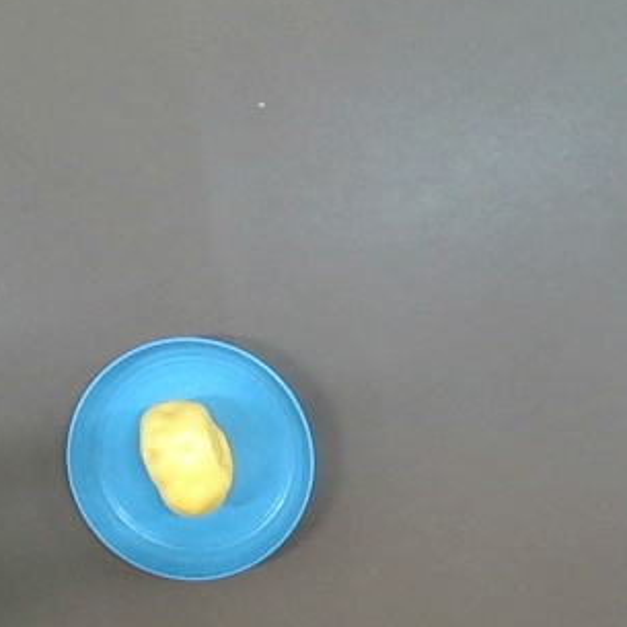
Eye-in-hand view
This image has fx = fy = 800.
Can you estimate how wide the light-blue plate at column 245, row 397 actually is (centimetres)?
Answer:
19.5 cm.
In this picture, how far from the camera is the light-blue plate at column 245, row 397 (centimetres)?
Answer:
63.2 cm.
